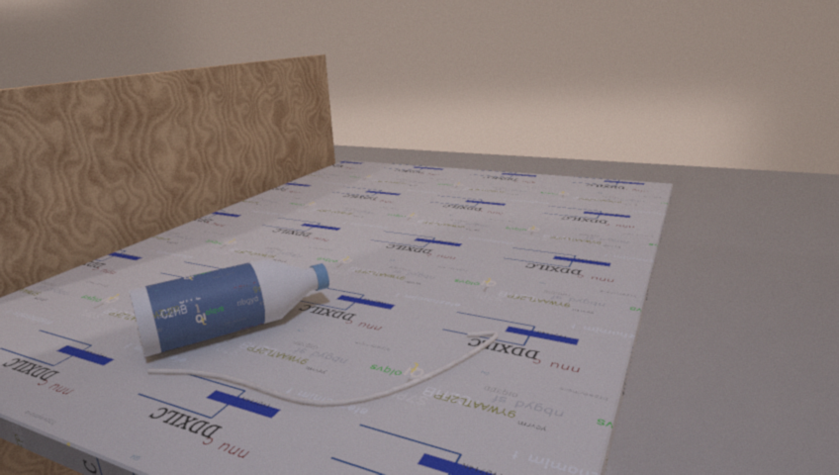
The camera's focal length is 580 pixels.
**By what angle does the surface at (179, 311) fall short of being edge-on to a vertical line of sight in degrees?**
27

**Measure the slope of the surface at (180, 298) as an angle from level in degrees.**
42

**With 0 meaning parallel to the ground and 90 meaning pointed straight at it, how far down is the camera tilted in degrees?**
20

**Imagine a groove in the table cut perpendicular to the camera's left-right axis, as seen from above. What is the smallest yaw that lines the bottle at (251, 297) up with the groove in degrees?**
61

